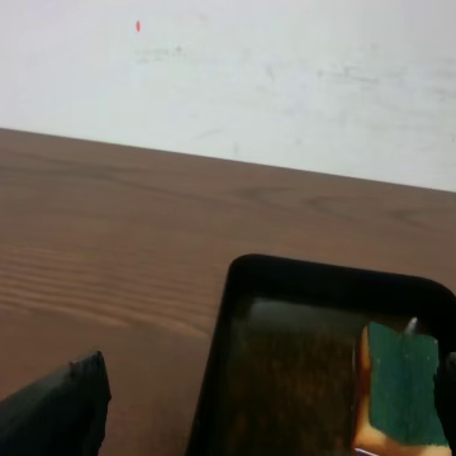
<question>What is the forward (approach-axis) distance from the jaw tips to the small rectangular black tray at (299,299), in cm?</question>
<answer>Around 22.5 centimeters forward.</answer>
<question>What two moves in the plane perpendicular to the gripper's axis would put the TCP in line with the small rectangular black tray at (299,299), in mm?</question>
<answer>Move the gripper 24 millimeters right and 141 millimeters down.</answer>
